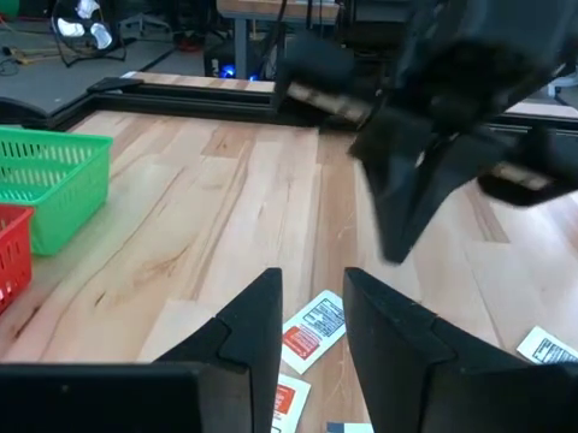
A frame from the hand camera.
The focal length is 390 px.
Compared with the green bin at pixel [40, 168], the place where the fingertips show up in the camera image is lower.
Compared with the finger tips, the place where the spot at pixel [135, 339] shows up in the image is lower.
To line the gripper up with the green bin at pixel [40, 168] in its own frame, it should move 23.4 cm to the left and 2.3 cm down.
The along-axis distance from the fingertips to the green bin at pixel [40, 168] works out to 25.8 cm.
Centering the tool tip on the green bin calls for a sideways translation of 23.4 cm to the left.
